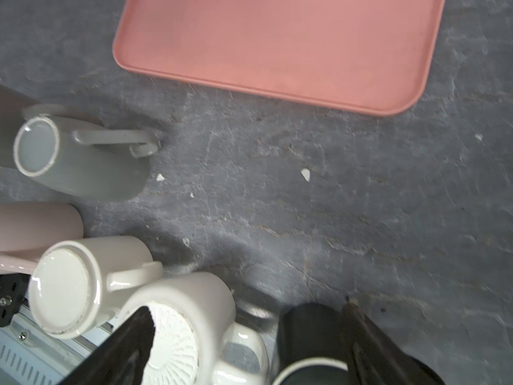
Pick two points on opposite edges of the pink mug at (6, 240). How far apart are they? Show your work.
Physical size ≈ 7.1 cm
Edge pixels: (6, 203), (7, 273)
Apparent size = sqrt((7 - 6)^2 + (273 - 203)^2) = 70 px
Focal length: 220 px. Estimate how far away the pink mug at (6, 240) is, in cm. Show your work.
Distance = focal length * physical size / apparent size = 220 * 7.1 / 70 = 22.3 cm
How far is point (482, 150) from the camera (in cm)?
21.4
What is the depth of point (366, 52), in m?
0.24
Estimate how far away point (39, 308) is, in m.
0.20
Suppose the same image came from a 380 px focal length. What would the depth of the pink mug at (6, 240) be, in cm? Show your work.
Distance = focal length * physical size / apparent size = 380 * 7.1 / 70 = 38.5 cm
